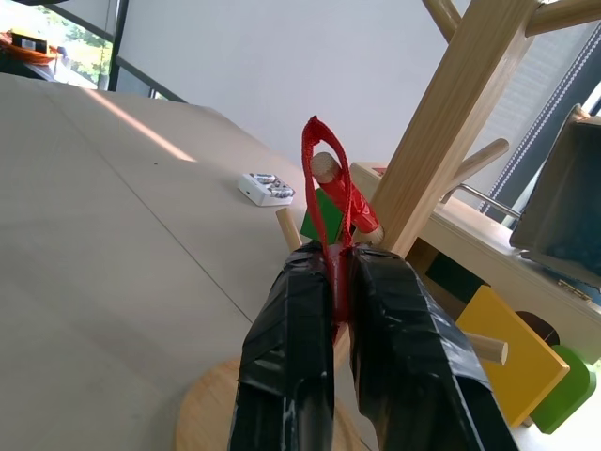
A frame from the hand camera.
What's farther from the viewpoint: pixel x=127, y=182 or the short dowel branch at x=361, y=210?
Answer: Pixel x=127, y=182.
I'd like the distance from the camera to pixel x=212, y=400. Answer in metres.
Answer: 0.222 metres.
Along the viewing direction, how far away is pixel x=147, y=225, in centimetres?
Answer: 37.1 centimetres.
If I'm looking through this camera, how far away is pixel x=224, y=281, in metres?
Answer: 0.340 metres.
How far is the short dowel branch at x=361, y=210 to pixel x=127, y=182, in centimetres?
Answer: 37.3 centimetres.
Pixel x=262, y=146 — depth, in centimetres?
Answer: 76.3 centimetres.
